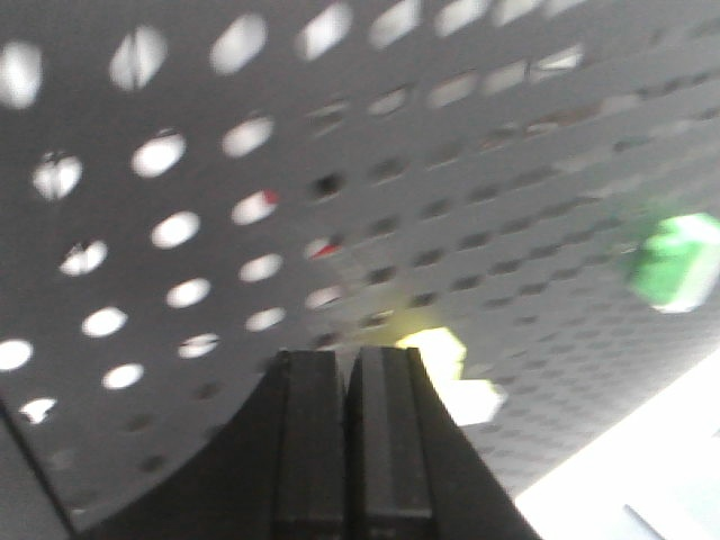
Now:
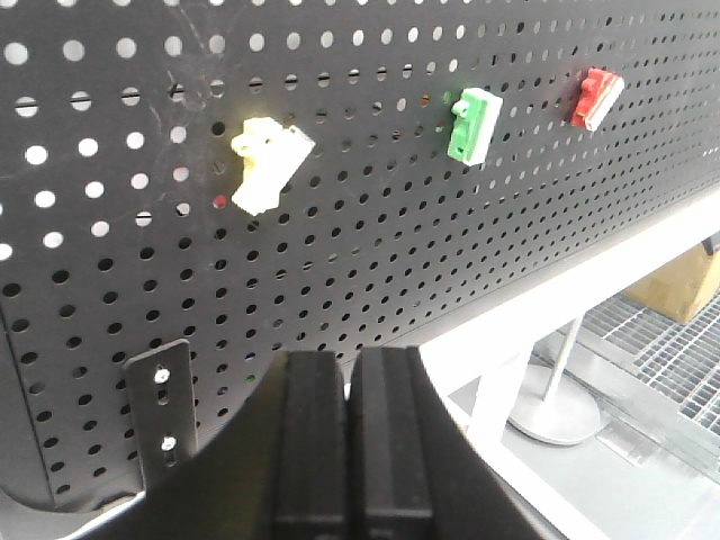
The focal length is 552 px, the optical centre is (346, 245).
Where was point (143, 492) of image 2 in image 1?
out of view
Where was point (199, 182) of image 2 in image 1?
hidden
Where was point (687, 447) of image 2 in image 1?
out of view
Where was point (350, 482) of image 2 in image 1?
on the gripper
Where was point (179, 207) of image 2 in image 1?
hidden
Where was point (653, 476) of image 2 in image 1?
out of view
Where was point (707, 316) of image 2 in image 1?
out of view
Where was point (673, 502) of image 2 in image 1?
out of view
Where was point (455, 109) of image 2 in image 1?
[655, 248]
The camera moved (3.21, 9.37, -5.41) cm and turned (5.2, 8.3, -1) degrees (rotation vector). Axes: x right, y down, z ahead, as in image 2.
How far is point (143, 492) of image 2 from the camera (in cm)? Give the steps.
Same point in image 1: out of view, so can't triangulate
Estimated depth ≈ 28.2 cm
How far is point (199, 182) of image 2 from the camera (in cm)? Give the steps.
Same point in image 1: hidden, so can't triangulate
Estimated depth ≈ 22.2 cm
